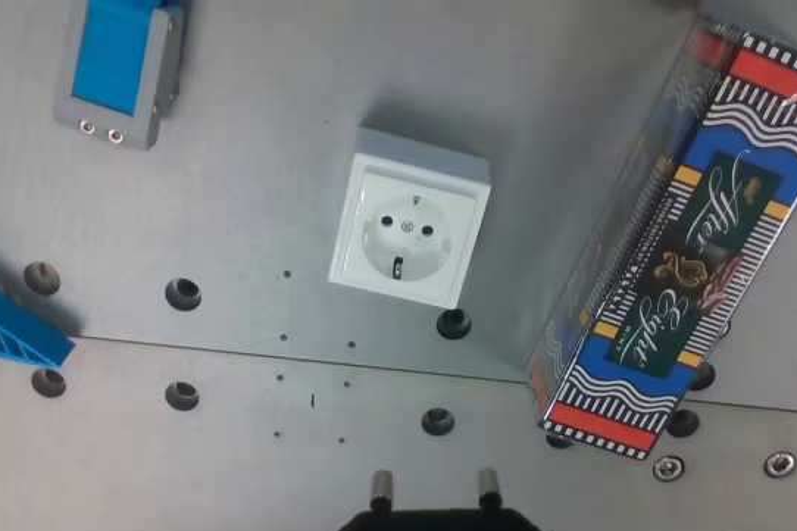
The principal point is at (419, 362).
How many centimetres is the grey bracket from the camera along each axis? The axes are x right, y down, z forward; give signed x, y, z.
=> (-12.2, -9.8, 38.0)
